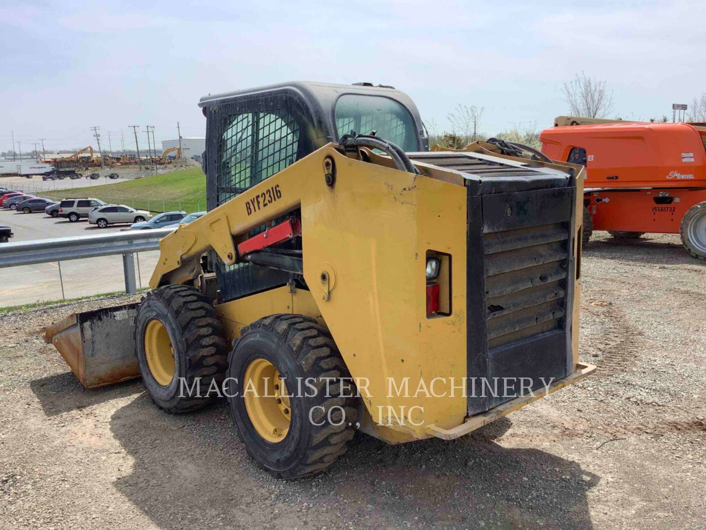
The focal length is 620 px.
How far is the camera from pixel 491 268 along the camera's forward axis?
3359 mm

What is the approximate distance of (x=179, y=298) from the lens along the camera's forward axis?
187 inches

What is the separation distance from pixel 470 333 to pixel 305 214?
47.1 inches

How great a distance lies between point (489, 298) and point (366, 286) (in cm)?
67

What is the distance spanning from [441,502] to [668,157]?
33.2 ft

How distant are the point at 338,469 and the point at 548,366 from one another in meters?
1.46

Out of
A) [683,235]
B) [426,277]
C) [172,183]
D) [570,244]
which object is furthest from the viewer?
[172,183]

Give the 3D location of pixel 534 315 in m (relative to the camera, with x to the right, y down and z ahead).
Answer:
(1.07, 0.30, 3.69)

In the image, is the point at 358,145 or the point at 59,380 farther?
the point at 59,380

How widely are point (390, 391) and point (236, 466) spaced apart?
1.40 metres

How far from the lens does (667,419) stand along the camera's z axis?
15.3ft

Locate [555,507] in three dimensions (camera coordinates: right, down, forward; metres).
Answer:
(1.15, 1.37, 3.54)

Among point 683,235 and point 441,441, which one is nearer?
point 441,441

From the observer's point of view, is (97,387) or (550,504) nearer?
(550,504)

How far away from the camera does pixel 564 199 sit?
370 cm

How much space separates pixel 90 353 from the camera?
5383mm

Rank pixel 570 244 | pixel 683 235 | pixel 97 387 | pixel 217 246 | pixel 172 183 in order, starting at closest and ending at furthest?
1. pixel 570 244
2. pixel 217 246
3. pixel 97 387
4. pixel 683 235
5. pixel 172 183

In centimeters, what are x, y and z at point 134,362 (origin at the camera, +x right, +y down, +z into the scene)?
(-197, 88, 562)

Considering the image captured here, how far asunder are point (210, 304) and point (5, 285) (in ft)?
40.2

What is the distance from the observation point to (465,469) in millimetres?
3955

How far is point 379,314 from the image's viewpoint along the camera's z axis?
10.6 feet

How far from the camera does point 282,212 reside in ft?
12.9

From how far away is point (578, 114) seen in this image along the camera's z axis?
32.1 meters
